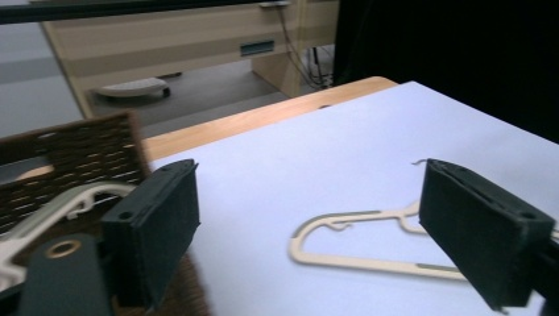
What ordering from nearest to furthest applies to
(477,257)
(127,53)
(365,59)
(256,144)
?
(477,257) < (256,144) < (127,53) < (365,59)

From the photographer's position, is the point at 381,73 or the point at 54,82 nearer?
the point at 54,82

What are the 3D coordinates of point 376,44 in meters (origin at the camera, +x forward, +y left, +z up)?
(1.422, -0.481, 0.570)

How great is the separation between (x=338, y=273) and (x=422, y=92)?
0.515 m

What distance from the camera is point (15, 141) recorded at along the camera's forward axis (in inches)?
10.68

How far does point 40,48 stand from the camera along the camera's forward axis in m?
1.062

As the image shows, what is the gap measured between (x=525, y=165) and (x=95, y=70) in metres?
1.489

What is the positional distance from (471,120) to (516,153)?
107 mm

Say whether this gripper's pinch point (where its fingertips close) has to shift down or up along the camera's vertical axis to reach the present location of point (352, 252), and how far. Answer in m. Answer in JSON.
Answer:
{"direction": "down", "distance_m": 0.098}

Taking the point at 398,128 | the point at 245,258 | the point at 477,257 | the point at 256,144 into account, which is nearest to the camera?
the point at 477,257

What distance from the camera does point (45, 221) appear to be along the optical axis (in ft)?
0.888

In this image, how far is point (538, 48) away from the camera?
0.824 metres

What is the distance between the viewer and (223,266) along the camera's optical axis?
11.86 inches

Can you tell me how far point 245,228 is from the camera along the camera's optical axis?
341mm

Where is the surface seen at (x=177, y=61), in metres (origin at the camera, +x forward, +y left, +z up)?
(1.405, 0.506, 0.478)

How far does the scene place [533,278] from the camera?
0.064 metres

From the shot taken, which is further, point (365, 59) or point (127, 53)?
point (365, 59)

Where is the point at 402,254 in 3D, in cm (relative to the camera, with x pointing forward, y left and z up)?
(31.8, -13.7, -10.8)

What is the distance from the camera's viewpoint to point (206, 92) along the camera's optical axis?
1938 mm

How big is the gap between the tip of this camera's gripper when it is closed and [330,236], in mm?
243

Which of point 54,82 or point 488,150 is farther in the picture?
point 54,82

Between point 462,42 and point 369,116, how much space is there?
735 mm

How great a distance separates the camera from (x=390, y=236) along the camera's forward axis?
338 mm

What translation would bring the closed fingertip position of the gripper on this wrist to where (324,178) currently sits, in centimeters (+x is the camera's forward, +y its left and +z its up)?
(30.1, -5.5, -2.2)

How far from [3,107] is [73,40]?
14.43 inches

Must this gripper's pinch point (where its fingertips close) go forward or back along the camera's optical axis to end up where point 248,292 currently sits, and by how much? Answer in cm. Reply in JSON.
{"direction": "forward", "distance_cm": 16.6}

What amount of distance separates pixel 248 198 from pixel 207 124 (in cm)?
23.3
